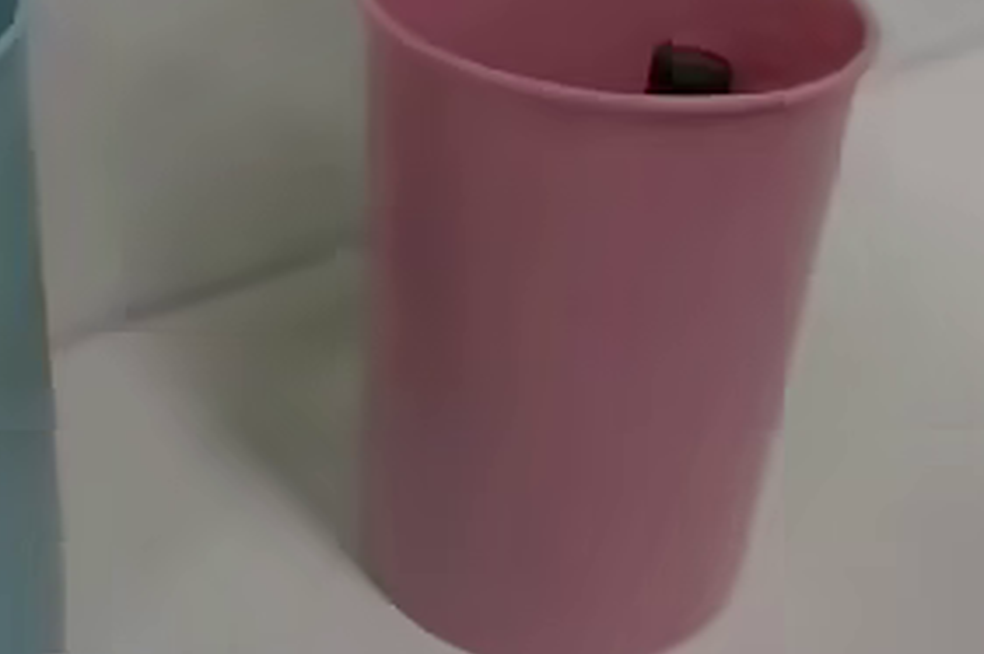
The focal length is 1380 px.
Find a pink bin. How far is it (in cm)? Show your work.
Location: (583, 340)
Edges: (372, 292), (803, 292)
Span in the image = 803 - 372 = 431 px
Physical span ~ 13.8 cm
Distance from the camera = focal length * physical span / span in the image = 1380 * 13.8 / 431 = 44.2 cm
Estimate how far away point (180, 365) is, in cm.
61.2
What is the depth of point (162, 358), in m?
0.62
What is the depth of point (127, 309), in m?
0.64
